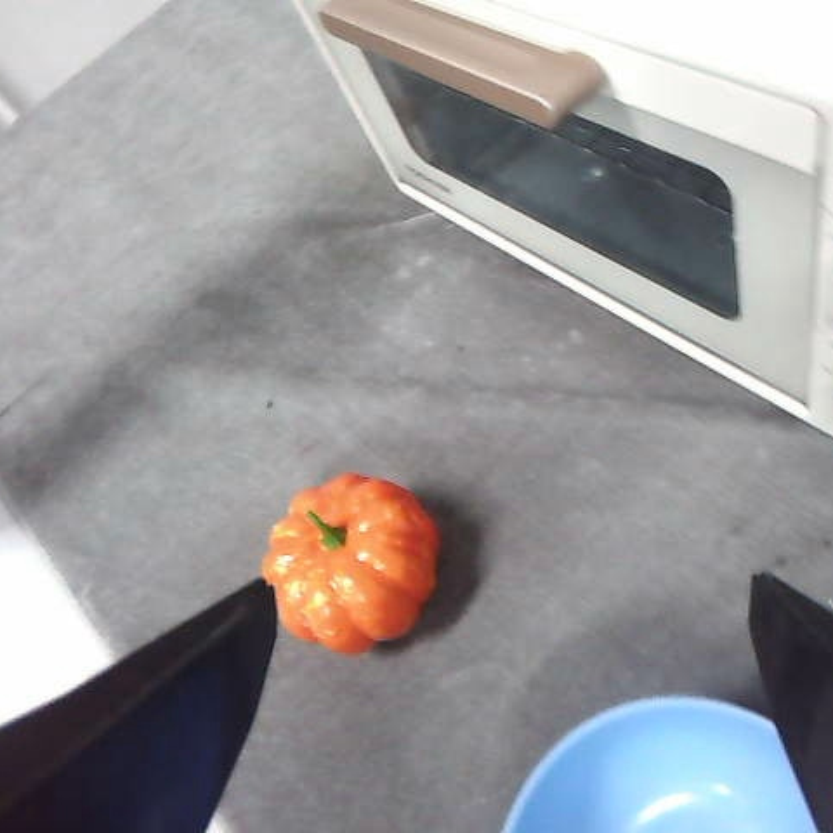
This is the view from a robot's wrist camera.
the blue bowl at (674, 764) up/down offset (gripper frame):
16.4 cm down
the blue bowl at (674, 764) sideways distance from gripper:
6.2 cm right
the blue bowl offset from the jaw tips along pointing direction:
13.0 cm
